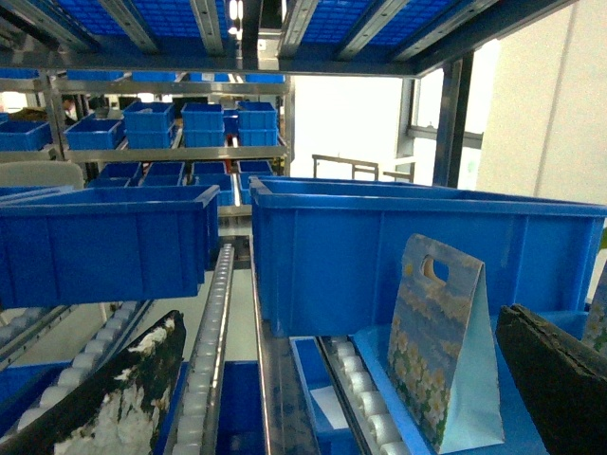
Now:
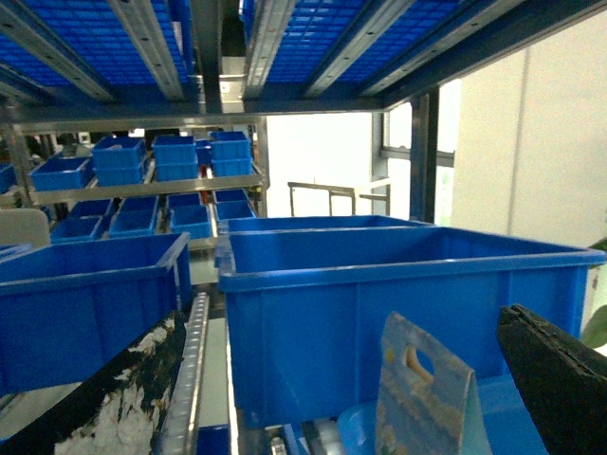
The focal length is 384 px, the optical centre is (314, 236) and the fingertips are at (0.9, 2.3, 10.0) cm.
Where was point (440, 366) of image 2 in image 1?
[455, 267]
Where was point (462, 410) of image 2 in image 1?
[471, 297]
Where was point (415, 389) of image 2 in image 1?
[430, 292]
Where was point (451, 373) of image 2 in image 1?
[464, 270]
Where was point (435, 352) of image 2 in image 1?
[451, 257]
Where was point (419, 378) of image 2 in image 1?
[434, 283]
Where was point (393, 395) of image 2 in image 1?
[408, 305]
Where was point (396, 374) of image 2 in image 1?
[414, 284]
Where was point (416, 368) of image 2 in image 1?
[432, 277]
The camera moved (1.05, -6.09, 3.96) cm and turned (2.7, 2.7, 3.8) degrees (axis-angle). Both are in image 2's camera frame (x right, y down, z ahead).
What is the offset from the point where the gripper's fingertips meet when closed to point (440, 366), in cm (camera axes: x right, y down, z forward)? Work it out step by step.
Same point in image 1: (455, 267)
Lens distortion: small
Corrected for the turn = (455, 267) rotated by (-2.7, -2.7, -3.8) degrees = (438, 276)
Shift in y = 276 - 366 = -90 px
Pixels from centre = 276 - 236 = 40 px
Depth = (focal length · move down - pixels from centre · move ahead) / shift = (384 · (-6.09) - 40 · 3.96) / (-90) = (-2338.56 - 158.4) / (-90) = -2496.96 / (-90) = 27.7 cm
Right of the camera ≈ 9.2 cm
Down from the camera ≈ 9.6 cm
From the fingertips = (right, down, depth) - fingertips = (9.2, 9.6, 27.7) - (0.9, 2.3, 10.0) = (8.3, 7.3, 17.7) cm
If I closed now, would that point be between the fingertips? no
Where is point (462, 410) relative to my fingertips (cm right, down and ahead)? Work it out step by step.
Same point in image 1: (471, 297)
Lens distortion: small
Corrected for the turn = (471, 297) rotated by (-2.7, -2.7, -3.8) degrees = (456, 305)
Shift in y = 305 - 410 = -105 px
Pixels from centre = 305 - 236 = 69 px
Depth = (focal length · move down - pixels from centre · move ahead) / shift = (384 · (-6.09) - 69 · 3.96) / (-105) = (-2338.56 - 273.24) / (-105) = -2611.8 / (-105) = 24.9 cm
Right of the camera ≈ 9.7 cm
Down from the camera ≈ 11.5 cm
From the fingertips = (right, down, depth) - fingertips = (9.7, 11.5, 24.9) - (0.9, 2.3, 10.0) = (8.8, 9.2, 14.9) cm
If I closed now, would that point be between the fingertips? no
